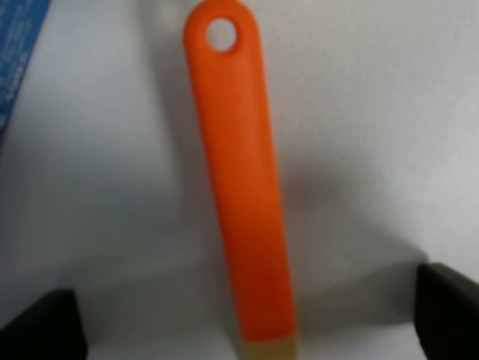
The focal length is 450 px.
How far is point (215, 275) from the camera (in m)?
0.119
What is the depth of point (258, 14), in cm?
10.3
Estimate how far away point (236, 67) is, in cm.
8.8
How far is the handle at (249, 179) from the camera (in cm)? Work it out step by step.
True span ≈ 1.4 cm
Edges: (212, 185), (278, 175)
Span in pixels = √((278 - 212)² + (185 - 175)²) = 67 px
Distance from the camera = focal length · true span / span in pixels = 450 · 1.4 / 67 = 9.4 cm
